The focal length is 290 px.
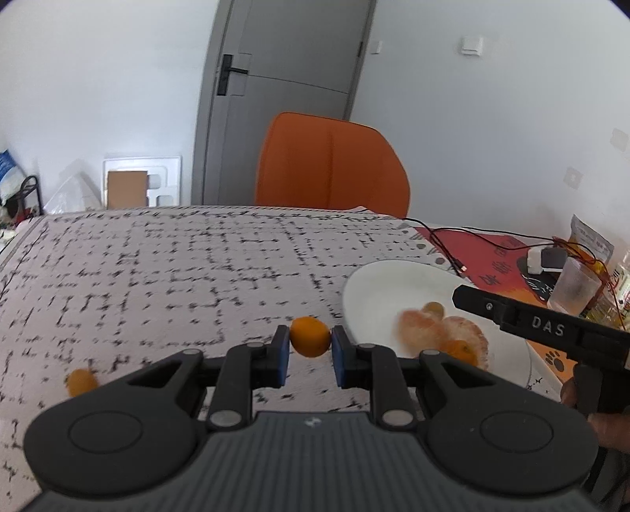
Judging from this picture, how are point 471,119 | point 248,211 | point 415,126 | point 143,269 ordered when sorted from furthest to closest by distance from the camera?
point 415,126 → point 471,119 → point 248,211 → point 143,269

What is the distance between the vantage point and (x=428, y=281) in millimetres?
329

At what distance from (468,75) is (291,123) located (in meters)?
0.754

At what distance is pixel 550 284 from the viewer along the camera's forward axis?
19.65 inches

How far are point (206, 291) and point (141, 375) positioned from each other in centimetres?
20.7

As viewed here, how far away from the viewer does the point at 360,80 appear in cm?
148.7

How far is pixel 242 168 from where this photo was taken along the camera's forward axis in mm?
1584

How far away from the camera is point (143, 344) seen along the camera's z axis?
0.661 feet

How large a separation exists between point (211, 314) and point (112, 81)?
1.584 metres

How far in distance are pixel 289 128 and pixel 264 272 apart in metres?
0.491

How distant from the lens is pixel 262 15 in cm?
112.3

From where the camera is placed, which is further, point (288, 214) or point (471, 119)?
point (471, 119)

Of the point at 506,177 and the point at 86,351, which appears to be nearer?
the point at 86,351

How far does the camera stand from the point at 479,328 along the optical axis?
0.289 metres

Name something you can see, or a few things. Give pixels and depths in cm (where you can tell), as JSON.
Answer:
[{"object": "small orange fruit", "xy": [310, 337], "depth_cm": 14.0}, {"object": "white plate", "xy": [377, 291], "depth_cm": 29.8}, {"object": "orange chair", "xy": [330, 161], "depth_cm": 77.5}, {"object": "plastic cup", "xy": [572, 286]}, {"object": "black cable", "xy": [485, 240]}, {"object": "small brown fruit", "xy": [434, 307], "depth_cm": 28.6}]

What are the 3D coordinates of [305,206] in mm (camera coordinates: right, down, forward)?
(-19, -144, 738)

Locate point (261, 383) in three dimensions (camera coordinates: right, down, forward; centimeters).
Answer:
(-1.8, 4.1, 9.4)

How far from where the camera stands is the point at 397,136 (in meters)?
1.265
